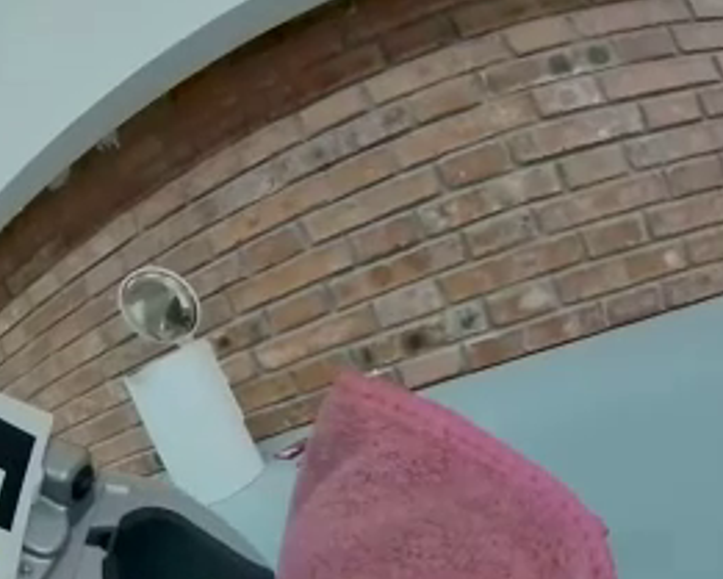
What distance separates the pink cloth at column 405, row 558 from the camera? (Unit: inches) The distance between the lens and the pink cloth at column 405, row 558 is 2.9 inches.
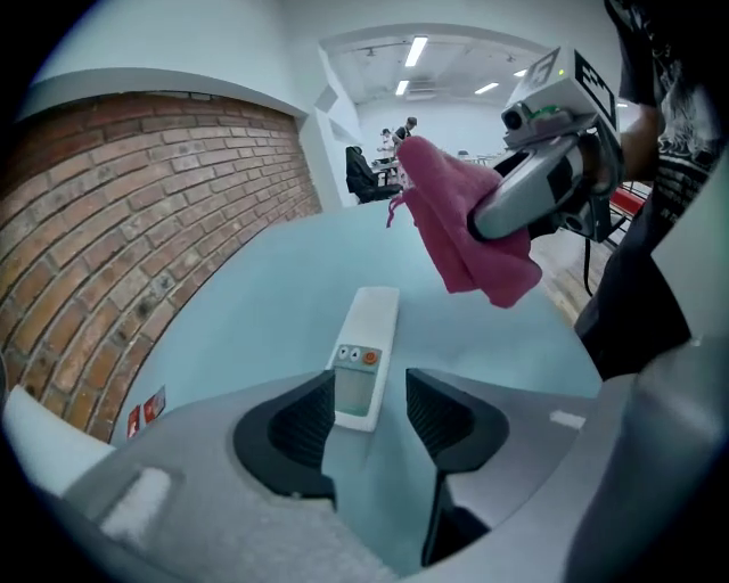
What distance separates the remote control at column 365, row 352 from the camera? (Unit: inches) The distance between the lens and the remote control at column 365, row 352 is 6.0 inches.
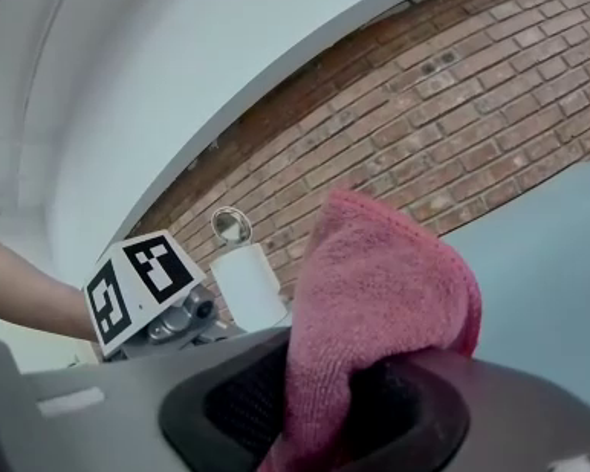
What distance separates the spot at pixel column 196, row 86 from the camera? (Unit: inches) The distance between the lens and the spot at pixel column 196, row 86 is 27.8 inches.
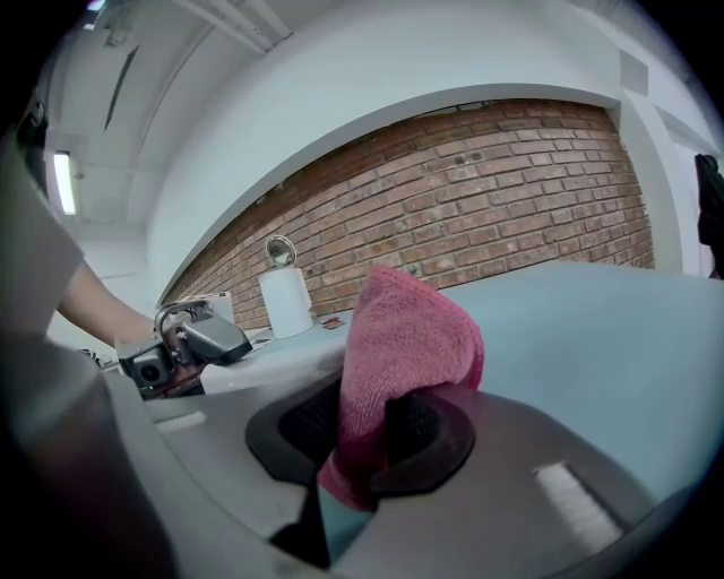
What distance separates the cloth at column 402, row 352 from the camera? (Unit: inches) The distance between the lens and the cloth at column 402, row 352 is 3.2 inches.
